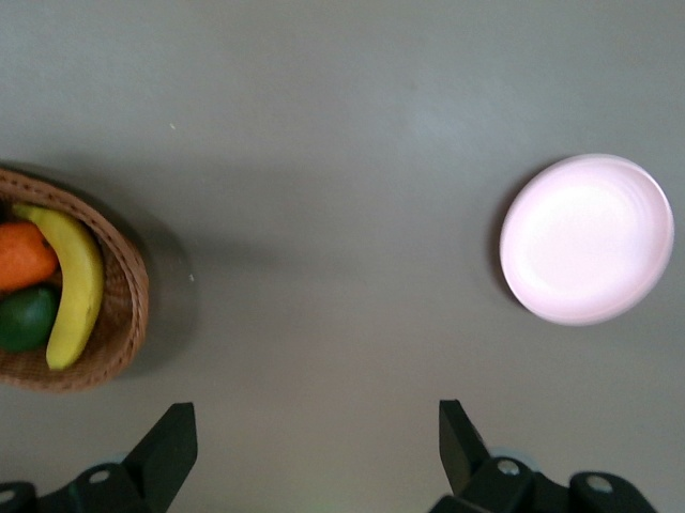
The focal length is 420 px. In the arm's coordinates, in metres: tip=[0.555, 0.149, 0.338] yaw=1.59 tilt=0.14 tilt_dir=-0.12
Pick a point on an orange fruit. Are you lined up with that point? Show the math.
Orange fruit: at (29, 262)
Spot straight below the gripper: (338, 235)
Gap right in the image ≈ -0.328 m
Gap up in the image ≈ -0.012 m
Image right, in the arm's axes = (cos(yaw), sin(yaw)) = (cos(1.59), sin(1.59)) = (-0.019, 1.000)
Image up, in the arm's axes = (-sin(yaw), cos(yaw)) = (-1.000, -0.019)
Move = gap right · image right + gap up · image up = -0.328 · (-0.019, 1.000) + (-0.012) · (-1.000, -0.019) = (0.018, -0.328) m
New position = tip + move = (0.555, 0.149) + (0.018, -0.328) = (0.573, -0.179) m
Distance to move = √(0.018² + (-0.328)²) = 0.328 m
Lined up (within 0.02 m)? 0.328 ≥ 0.02, so no
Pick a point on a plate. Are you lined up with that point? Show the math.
Plate: at (585, 243)
Spot straight below the gripper: (338, 235)
Gap right in the image ≈ 0.295 m
Gap up in the image ≈ -0.010 m
Image right, in the arm's axes = (cos(yaw), sin(yaw)) = (cos(1.59), sin(1.59)) = (-0.019, 1.000)
Image up, in the arm's axes = (-sin(yaw), cos(yaw)) = (-1.000, -0.019)
Move = gap right · image right + gap up · image up = 0.295 · (-0.019, 1.000) + (-0.010) · (-1.000, -0.019) = (0.004, 0.295) m
New position = tip + move = (0.555, 0.149) + (0.004, 0.295) = (0.559, 0.444) m
Distance to move = √(0.004² + 0.295²) = 0.295 m
Lined up (within 0.02 m)? 0.295 ≥ 0.02, so no
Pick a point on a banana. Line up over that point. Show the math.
Banana: at (79, 257)
Spot straight below the gripper: (338, 235)
Gap right in the image ≈ -0.279 m
Gap up in the image ≈ -0.009 m
Image right, in the arm's axes = (cos(yaw), sin(yaw)) = (cos(1.59), sin(1.59)) = (-0.019, 1.000)
Image up, in the arm's axes = (-sin(yaw), cos(yaw)) = (-1.000, -0.019)
Move = gap right · image right + gap up · image up = -0.279 · (-0.019, 1.000) + (-0.009) · (-1.000, -0.019) = (0.014, -0.279) m
New position = tip + move = (0.555, 0.149) + (0.014, -0.279) = (0.569, -0.130) m
Distance to move = √(0.014² + (-0.279)²) = 0.279 m
Lined up to begin with (within 0.02 m)? 0.279 ≥ 0.02, so no
